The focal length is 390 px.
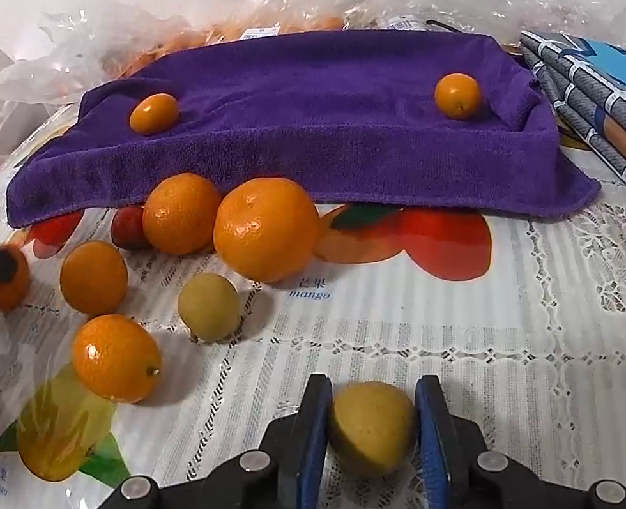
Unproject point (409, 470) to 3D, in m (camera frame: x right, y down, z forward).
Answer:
(0.028, 0.065, 0.103)

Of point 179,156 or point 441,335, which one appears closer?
point 441,335

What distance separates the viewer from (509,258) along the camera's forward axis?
0.156 meters

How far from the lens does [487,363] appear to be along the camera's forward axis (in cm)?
12.4

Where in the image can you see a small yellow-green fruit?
(370, 426)

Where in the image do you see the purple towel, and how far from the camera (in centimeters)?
(328, 135), 17.9 centimeters

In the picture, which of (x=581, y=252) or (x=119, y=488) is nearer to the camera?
(x=119, y=488)

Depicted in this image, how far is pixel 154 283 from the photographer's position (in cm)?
17.9

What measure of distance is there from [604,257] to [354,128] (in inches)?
5.23

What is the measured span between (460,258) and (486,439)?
0.261 feet

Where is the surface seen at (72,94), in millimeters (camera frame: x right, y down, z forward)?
(-316, -208, 409)

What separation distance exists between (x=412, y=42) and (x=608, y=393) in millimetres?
318

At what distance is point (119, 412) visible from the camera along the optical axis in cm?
13.1

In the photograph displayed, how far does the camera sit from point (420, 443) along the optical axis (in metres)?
0.094

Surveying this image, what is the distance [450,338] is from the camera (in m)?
0.134

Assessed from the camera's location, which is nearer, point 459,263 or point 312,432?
point 312,432

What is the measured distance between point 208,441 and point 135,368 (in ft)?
0.117

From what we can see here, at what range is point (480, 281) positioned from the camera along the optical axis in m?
0.150

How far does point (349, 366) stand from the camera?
0.134 metres
